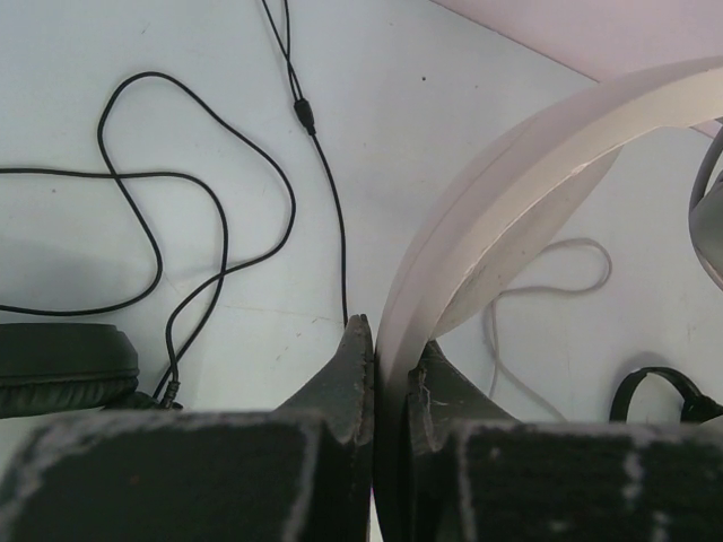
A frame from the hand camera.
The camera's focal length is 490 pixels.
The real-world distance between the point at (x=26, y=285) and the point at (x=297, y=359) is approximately 21.0 cm.
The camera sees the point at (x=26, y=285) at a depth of 37.9 cm.
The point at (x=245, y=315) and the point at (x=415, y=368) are 34.1 cm apart.
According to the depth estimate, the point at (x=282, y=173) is 45.4 cm from the camera.
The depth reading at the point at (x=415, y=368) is 10.1 cm.
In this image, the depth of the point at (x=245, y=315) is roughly 42.4 cm.
